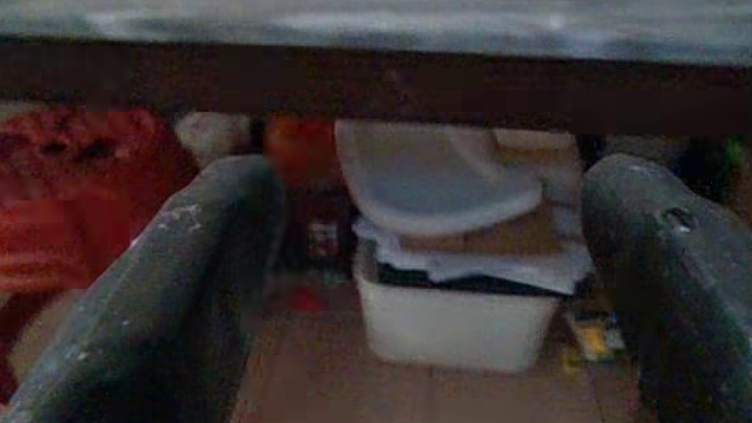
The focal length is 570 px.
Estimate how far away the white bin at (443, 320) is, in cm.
90.1
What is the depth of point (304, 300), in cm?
105.0
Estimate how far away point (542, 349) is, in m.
0.961
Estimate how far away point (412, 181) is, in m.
0.891
